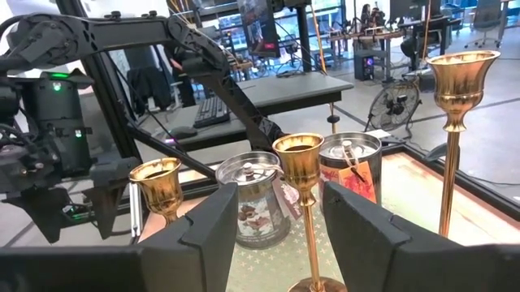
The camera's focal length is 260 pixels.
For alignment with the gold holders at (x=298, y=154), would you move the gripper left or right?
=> right
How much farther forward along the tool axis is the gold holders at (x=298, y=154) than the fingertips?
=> 0.054 metres
